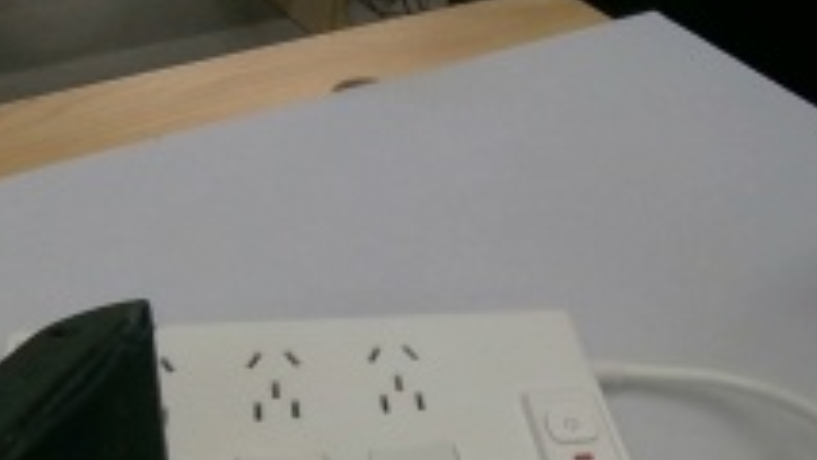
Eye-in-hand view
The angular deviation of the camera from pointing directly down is 51 degrees.
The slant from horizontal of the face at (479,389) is 1 degree.
